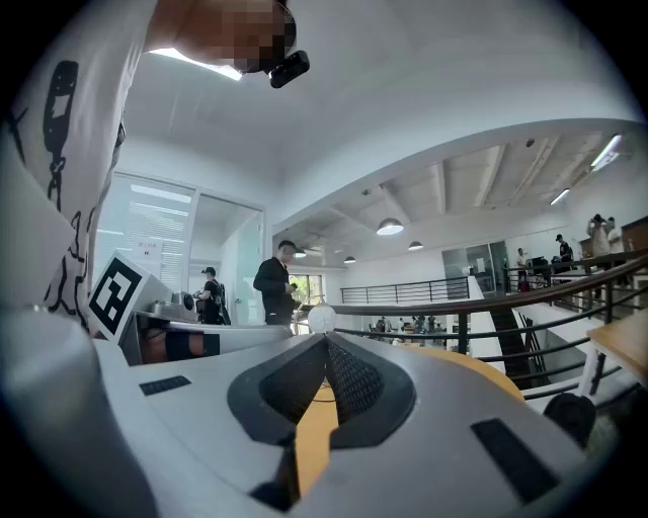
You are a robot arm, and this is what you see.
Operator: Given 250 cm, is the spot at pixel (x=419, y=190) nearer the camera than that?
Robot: no
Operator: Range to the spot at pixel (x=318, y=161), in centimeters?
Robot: about 177.3 cm
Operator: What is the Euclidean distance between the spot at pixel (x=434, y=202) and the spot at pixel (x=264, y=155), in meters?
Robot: about 4.833 m
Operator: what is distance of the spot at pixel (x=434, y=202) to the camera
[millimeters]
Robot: about 4044 mm
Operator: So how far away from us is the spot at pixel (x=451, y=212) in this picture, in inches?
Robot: about 169.8 in
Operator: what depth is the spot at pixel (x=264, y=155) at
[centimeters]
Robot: about 221.0 cm
